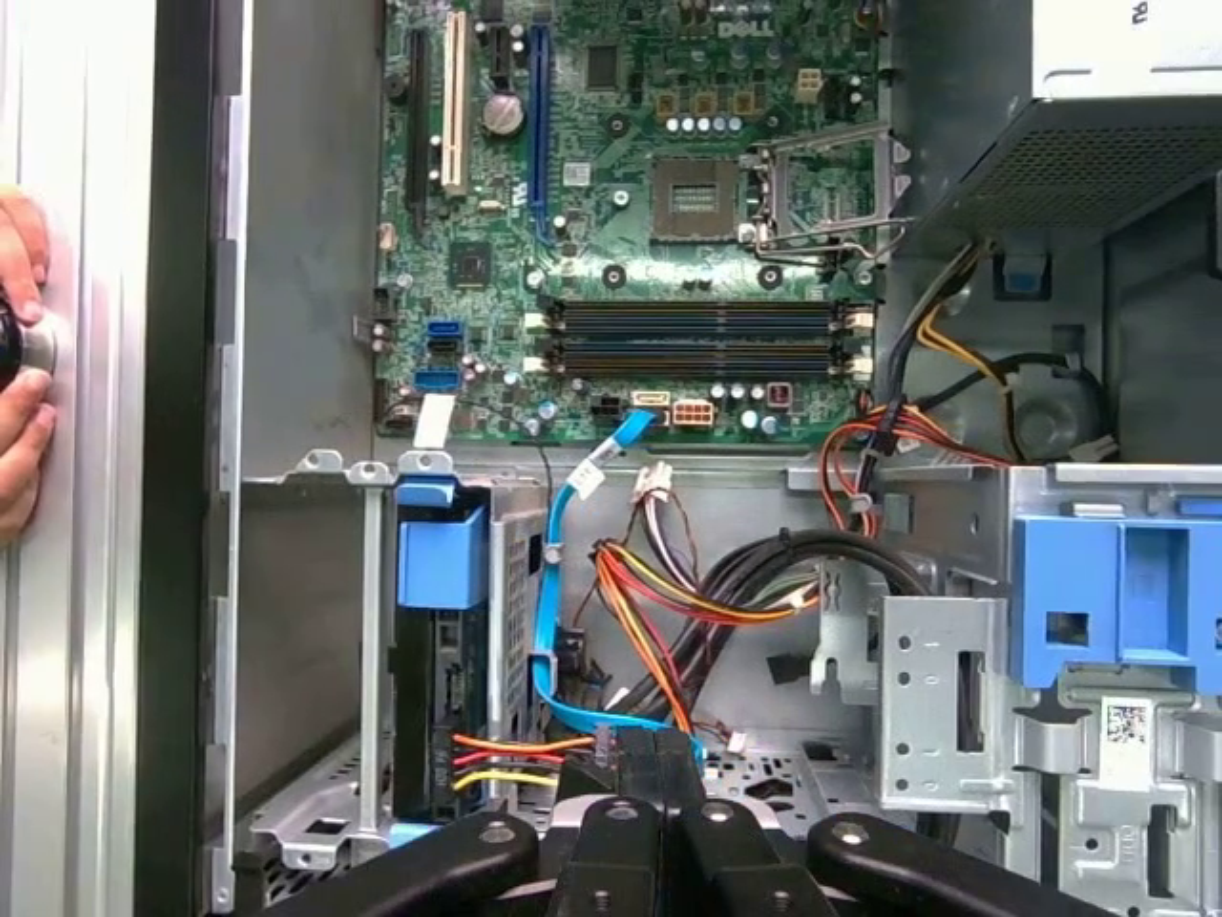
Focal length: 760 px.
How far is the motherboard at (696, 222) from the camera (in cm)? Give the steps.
Physical size ≈ 24.2 cm
Edge pixels: (382, 222), (888, 222)
Size in pixels = 888 - 382 = 506 px
Depth = focal length × physical size / size in pixels = 760 × 24.2 / 506 = 36.3 cm
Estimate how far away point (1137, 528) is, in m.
0.201
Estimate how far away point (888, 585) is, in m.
0.284
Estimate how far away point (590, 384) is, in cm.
36.7
